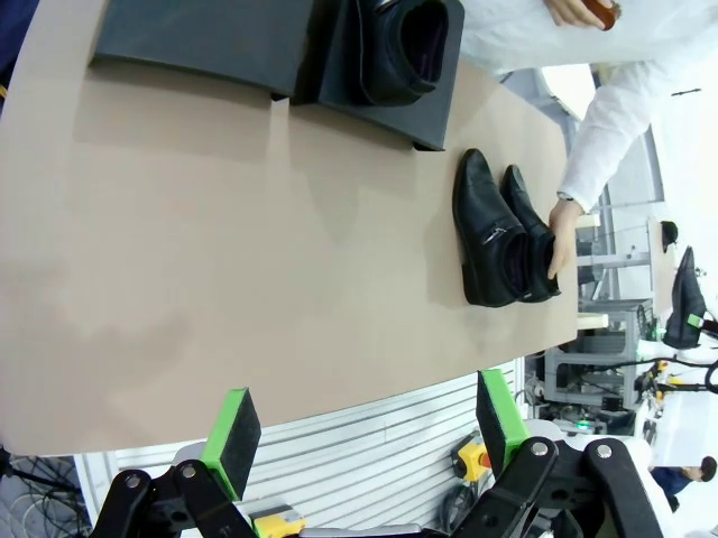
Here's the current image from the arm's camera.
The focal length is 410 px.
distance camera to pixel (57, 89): 29.2 centimetres.
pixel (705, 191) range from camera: 279.6 centimetres.
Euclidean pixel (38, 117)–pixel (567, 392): 307.4 centimetres.
